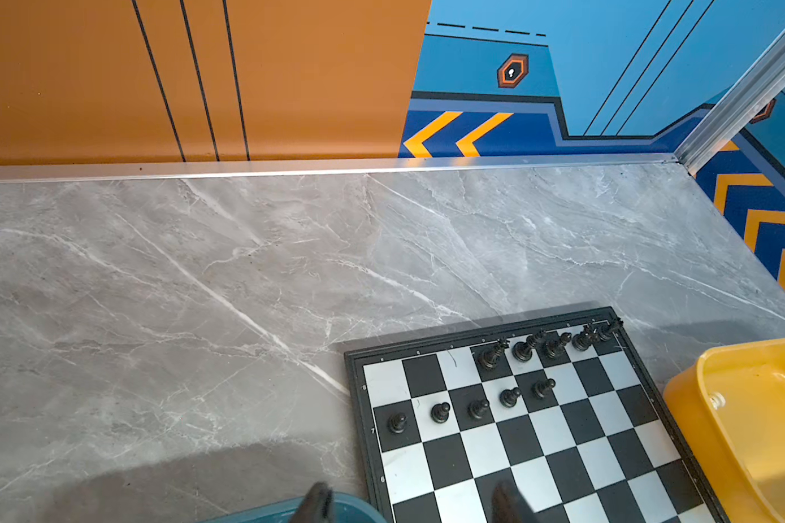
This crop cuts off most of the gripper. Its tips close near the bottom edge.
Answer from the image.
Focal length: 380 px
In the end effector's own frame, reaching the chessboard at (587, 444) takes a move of 165 millimetres right, 194 millimetres down and 191 millimetres forward.
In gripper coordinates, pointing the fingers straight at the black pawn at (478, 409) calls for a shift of 59 millimetres right and 152 millimetres down.
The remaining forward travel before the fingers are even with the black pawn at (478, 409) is 191 millimetres.
